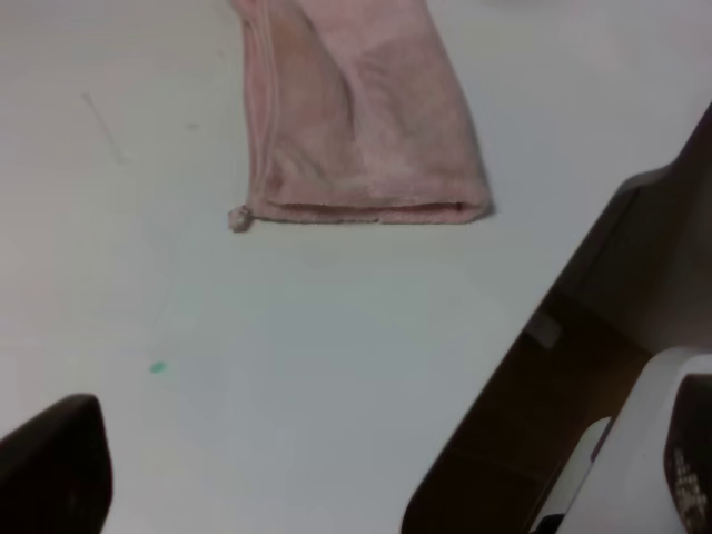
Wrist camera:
[request] would 20 centimeters of forward travel leave the gripper short of the towel @ x=359, y=125
(yes/no)
[reply] yes
